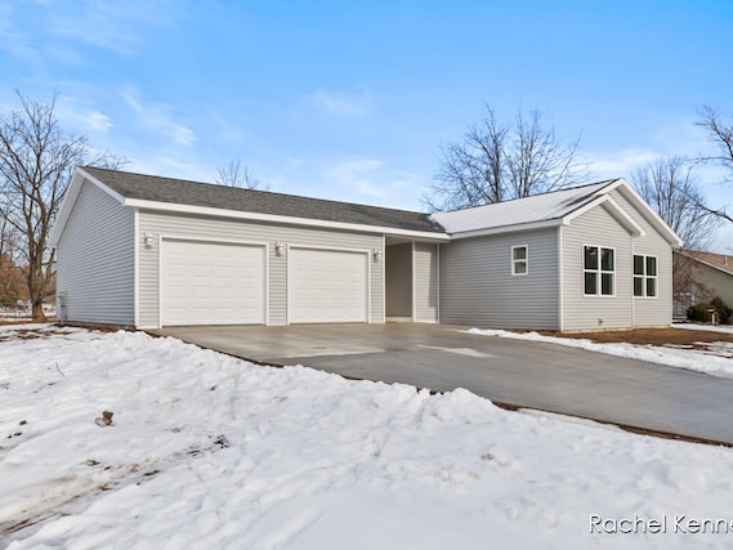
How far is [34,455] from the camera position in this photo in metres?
4.04

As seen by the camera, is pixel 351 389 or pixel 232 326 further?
pixel 232 326

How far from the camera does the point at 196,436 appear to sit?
14.4ft

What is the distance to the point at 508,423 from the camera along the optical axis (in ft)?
13.9

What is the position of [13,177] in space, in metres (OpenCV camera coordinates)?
(-15.50, -4.30, 22.50)

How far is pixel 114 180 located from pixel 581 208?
11992mm

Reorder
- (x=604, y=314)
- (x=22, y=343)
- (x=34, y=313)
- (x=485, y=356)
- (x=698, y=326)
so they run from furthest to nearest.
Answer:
(x=34, y=313) → (x=698, y=326) → (x=604, y=314) → (x=22, y=343) → (x=485, y=356)

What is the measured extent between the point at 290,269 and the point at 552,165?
21854 millimetres

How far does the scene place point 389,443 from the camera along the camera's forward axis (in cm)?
386

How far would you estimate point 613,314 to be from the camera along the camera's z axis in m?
15.3

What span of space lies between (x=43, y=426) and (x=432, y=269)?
1338cm

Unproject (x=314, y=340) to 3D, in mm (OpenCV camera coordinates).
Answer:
(-981, 1249, 9802)

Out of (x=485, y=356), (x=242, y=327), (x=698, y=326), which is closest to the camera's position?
(x=485, y=356)

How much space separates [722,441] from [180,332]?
9127 millimetres

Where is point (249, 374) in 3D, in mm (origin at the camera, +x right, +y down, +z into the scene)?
(-1378, 1165, 6047)

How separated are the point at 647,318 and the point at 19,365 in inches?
660

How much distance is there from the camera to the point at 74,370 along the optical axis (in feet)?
22.7

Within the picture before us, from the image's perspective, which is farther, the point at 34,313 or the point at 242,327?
the point at 34,313

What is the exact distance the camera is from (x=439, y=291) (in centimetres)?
1686

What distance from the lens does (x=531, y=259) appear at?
14342 mm

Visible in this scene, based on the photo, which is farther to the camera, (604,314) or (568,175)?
(568,175)

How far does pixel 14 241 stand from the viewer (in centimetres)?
2642

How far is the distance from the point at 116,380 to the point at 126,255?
610 cm
